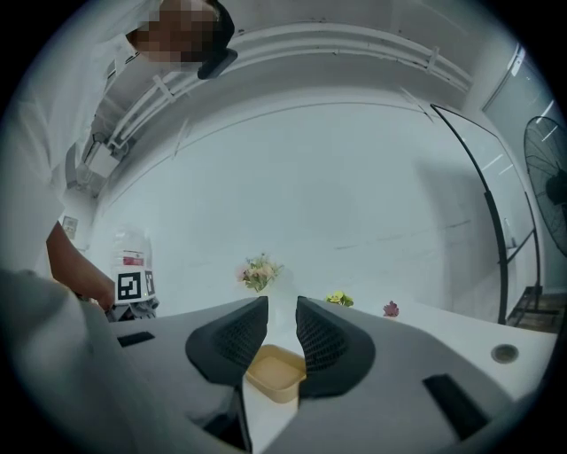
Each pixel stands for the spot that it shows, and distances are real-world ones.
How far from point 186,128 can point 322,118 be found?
150.5cm

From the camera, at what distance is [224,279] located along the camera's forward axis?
62.8 centimetres

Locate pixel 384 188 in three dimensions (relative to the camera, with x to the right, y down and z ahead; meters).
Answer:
(0.541, -0.221, 0.597)

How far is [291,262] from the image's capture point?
0.594 meters

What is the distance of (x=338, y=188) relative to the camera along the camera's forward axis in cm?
64.1

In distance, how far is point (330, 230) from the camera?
598mm

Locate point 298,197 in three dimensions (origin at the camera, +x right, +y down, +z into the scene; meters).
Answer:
(0.076, -0.166, 0.667)

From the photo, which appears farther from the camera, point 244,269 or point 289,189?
point 289,189

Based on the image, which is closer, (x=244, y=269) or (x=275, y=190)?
(x=244, y=269)

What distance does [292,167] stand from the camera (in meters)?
0.721

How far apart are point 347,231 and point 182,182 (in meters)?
1.194

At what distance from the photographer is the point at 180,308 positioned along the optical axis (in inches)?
24.87

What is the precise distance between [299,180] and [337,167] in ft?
0.756

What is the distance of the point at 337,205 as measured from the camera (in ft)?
2.039

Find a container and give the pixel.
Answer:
(275, 371)

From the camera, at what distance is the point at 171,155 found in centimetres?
103.9

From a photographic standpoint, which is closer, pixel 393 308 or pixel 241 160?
pixel 393 308

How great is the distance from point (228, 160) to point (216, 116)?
35.98 inches
